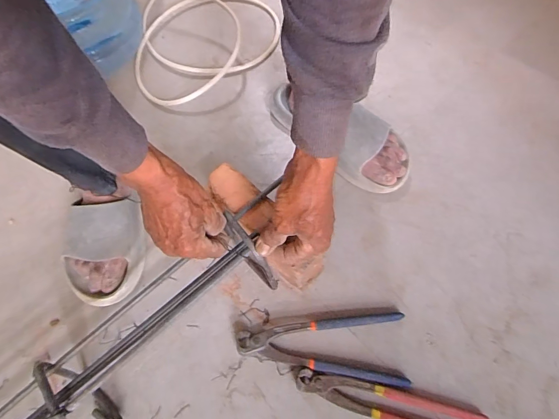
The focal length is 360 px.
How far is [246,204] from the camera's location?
481 mm

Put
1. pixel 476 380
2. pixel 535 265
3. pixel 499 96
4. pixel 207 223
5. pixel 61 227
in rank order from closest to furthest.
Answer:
pixel 207 223, pixel 476 380, pixel 535 265, pixel 61 227, pixel 499 96

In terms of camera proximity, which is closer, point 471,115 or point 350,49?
point 350,49

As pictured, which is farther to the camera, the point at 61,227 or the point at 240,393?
the point at 61,227

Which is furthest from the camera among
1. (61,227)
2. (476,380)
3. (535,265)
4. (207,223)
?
(61,227)

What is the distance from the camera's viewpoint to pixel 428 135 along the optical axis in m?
0.64

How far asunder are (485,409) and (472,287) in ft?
0.48

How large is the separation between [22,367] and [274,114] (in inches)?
21.30

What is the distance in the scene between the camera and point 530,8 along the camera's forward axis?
2.529 feet

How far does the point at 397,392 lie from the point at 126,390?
341 mm

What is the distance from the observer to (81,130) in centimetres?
26.8

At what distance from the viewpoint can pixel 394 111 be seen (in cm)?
67.9

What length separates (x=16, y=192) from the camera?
0.61 m

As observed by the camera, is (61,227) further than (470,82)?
No

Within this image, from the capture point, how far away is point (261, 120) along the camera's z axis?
0.68m

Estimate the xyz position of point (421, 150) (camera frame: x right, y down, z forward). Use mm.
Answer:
(240, -101, 621)

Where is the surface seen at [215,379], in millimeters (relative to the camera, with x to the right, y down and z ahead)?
(-84, 221, 472)

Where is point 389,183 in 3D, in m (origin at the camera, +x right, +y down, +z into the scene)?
(0.172, -0.041, 0.574)

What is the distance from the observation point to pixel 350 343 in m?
0.48

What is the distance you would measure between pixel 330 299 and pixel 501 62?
0.56 meters

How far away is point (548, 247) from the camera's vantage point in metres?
0.51

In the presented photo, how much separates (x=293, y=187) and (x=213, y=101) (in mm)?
430

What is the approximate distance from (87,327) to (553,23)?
1045 mm
